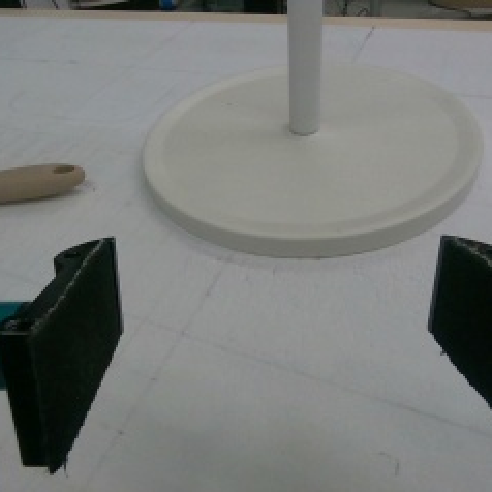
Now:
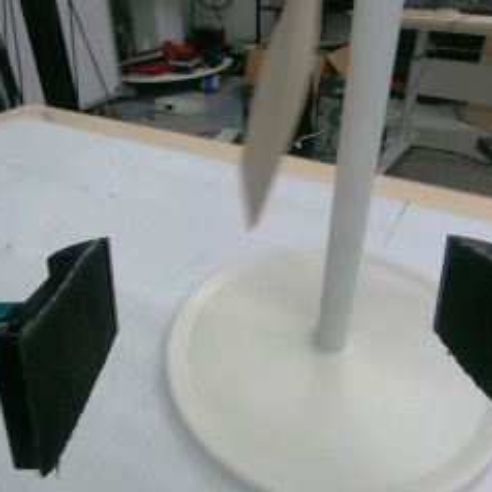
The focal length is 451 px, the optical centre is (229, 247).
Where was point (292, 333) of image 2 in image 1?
[265, 129]
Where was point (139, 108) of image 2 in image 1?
hidden
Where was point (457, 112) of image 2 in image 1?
[430, 1]
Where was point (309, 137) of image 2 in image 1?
hidden
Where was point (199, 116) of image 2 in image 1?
hidden
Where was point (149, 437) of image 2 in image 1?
[135, 226]
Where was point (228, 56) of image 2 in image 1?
out of view
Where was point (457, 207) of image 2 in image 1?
[425, 24]
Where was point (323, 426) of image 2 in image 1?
[301, 187]
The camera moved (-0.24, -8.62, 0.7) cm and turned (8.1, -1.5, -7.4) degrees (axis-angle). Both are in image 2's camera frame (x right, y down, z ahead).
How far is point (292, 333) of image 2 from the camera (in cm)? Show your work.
In image 1: (265, 129)
Lens distortion: small
Without the rotation = (265, 129) rotated by (-8.1, 1.5, 7.4) degrees = (286, 201)
Shift in y = 201 - 333 = -132 px
Pixels from centre = 201 - 247 = -46 px
Depth = (focal length · move down - pixels from centre · move ahead) / shift = (451 · (-8.62) - (-46) · 0.7) / (-132) = (-3887.62 - (-32.2)) / (-132) = -3855.42 / (-132) = 29.2 cm
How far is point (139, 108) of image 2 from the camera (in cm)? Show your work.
In image 1: hidden, so can't triangulate
Estimated depth ≈ 282.9 cm
